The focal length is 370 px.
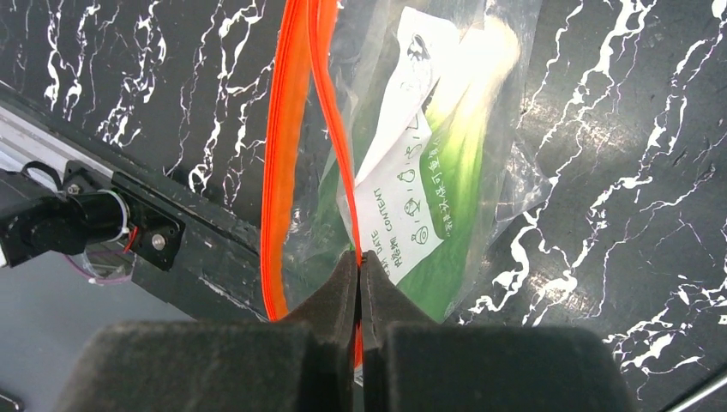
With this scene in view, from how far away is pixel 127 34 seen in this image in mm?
434

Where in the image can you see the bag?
[507,129]

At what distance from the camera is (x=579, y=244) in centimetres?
31.8

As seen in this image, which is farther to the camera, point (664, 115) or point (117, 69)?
point (117, 69)

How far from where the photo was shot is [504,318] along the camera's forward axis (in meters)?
0.346

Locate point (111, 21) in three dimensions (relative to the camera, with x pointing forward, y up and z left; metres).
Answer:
(0.438, 0.225, 0.301)

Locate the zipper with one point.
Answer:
[286,129]

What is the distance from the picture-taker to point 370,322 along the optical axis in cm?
8.0

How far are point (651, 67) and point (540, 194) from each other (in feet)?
0.409

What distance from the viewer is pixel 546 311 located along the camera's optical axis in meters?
0.334

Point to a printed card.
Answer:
(403,190)

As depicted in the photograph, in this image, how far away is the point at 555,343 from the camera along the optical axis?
0.033m

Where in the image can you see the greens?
(454,172)

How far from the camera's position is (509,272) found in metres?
0.339

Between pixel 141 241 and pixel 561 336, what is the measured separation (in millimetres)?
527

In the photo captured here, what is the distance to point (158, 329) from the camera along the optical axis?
0.034 meters

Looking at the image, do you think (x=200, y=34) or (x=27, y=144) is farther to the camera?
(x=27, y=144)

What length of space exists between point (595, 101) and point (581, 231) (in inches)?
4.23

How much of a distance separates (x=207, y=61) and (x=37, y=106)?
0.947ft

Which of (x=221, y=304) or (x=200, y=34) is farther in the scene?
(x=221, y=304)

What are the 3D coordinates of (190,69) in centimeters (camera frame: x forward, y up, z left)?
(41.4, 15.7, 19.5)
